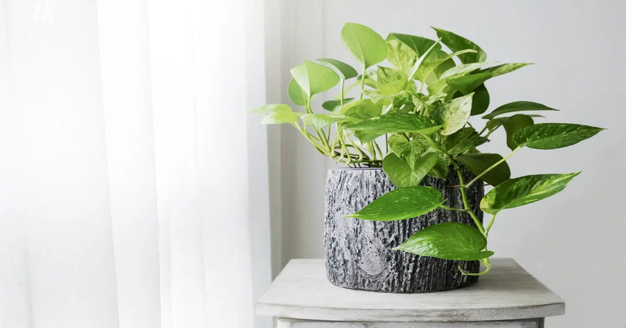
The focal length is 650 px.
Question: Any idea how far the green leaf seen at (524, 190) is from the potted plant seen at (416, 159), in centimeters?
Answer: About 10.4 centimeters apart.

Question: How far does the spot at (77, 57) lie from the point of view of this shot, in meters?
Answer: Maybe 0.499 meters.

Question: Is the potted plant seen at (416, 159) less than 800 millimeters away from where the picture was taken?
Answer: yes

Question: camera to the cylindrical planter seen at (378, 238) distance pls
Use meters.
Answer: The cylindrical planter seen at (378, 238) sits about 0.658 meters away.

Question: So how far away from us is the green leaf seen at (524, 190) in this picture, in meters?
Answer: I'd say 0.607 meters.

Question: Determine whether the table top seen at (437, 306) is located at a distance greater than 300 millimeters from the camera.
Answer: yes

